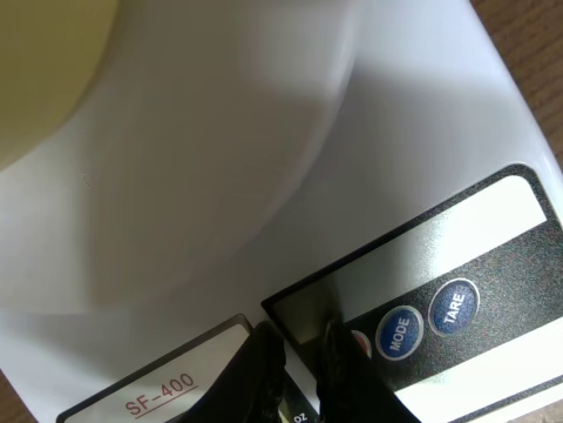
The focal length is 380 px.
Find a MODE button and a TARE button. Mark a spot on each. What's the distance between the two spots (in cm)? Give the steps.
MODE button: at (399, 333), depth ≈ 9.3 cm
TARE button: at (455, 307), depth ≈ 9.0 cm
Gap in the image plane ≈ 1.4 cm
Depth gap = 9.3 - 9.0 = 0.3 cm
Total distance = √(gap in the image plane² + depth gap²) = √(1.4² + 0.3²) = 1.4 cm
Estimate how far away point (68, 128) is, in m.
0.073
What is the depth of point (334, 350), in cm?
8.5
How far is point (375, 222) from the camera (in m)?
0.086
